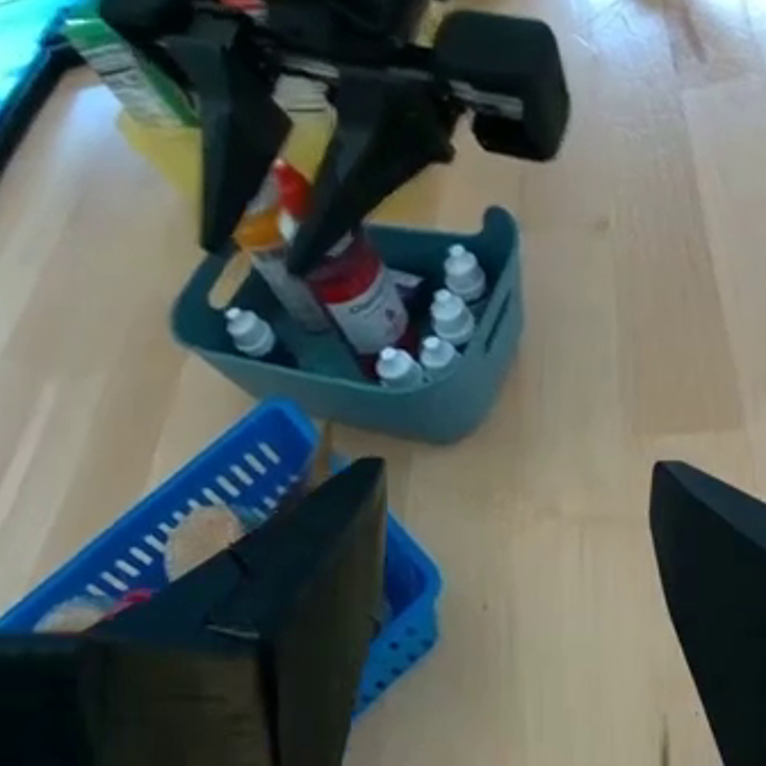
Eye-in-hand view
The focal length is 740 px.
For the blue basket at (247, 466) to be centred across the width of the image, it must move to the right.
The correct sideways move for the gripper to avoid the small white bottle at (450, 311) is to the right.
